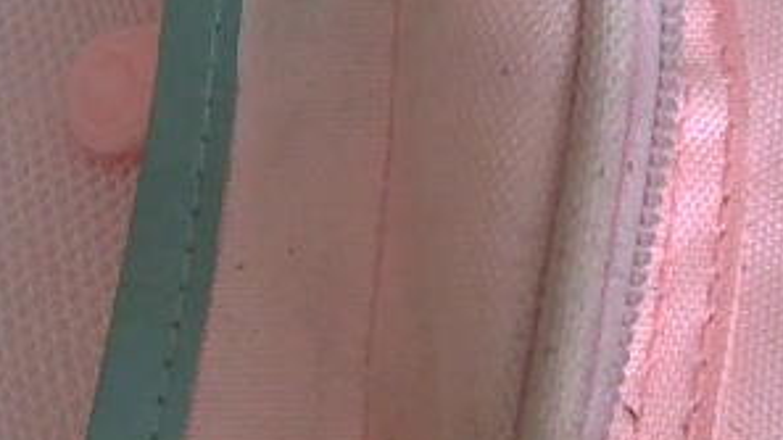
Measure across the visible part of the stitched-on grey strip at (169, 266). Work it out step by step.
Real size ≈ 1.1 cm
Edges: (125, 259), (215, 275)
Size in the image = √((215 - 125)² + (275 - 259)²) = 91 px
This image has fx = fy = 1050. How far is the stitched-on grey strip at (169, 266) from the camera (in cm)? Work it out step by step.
Distance = focal length · real size / size in the image = 1050 · 1.1 / 91 = 12.7 cm
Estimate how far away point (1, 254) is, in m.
0.121
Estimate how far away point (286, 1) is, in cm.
11.6
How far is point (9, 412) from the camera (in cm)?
11.9
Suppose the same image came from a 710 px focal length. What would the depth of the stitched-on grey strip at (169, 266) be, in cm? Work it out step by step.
Distance = focal length · real size / size in the image = 710 · 1.1 / 91 = 8.6 cm
